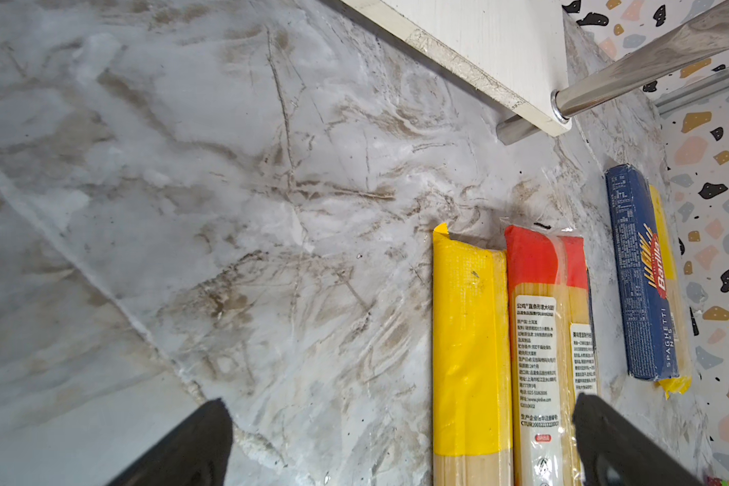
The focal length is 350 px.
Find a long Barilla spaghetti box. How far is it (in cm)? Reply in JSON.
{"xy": [648, 324], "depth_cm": 44.2}
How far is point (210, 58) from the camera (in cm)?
20.8
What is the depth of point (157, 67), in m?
0.190
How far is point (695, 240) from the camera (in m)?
0.706
